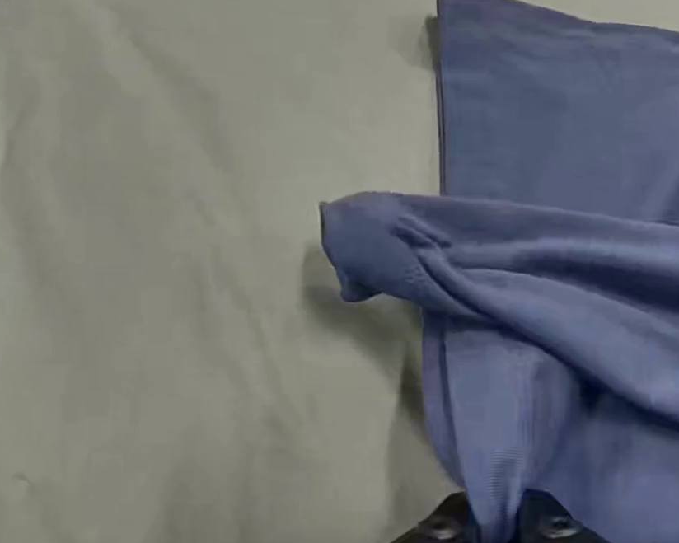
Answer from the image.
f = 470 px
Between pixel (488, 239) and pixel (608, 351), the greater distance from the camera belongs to pixel (488, 239).
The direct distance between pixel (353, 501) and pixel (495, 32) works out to 10in.
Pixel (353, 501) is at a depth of 5in.
